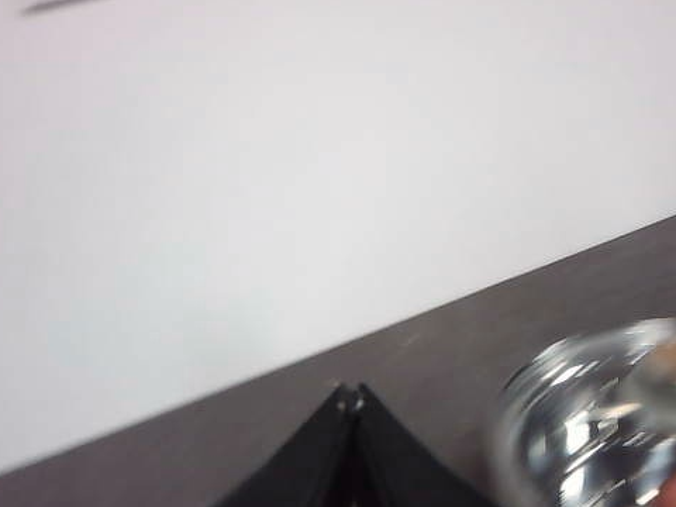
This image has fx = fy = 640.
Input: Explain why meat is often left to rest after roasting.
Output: Resting helps the meat keep its juices when it is sliced.
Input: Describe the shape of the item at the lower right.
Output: It has a round, curved rim, though part of it is cut off by the photo's edge.
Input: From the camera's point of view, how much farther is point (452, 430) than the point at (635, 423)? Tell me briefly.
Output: Around 27.1 centimeters deeper.
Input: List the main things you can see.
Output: White panel or wall, dark brown surface, shiny round metal object, dark gripper tip
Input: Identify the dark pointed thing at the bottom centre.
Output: Probably the gripper's tip
